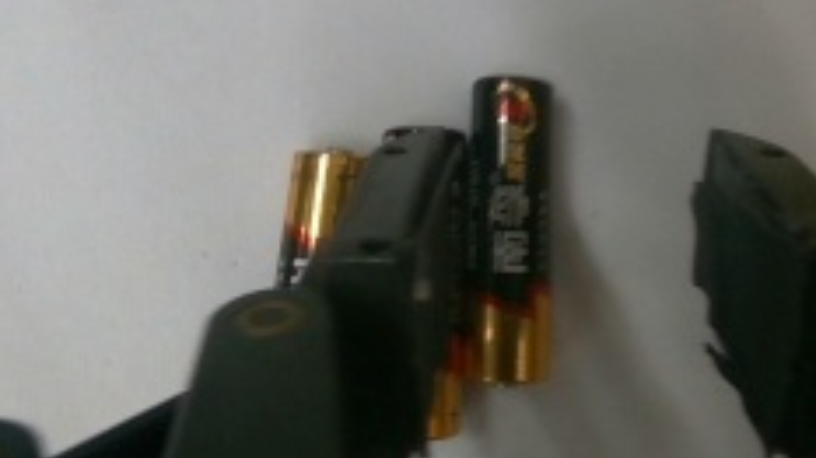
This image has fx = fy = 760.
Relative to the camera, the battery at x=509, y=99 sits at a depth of 4.4 inches.
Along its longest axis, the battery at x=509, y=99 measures 1.9 inches.
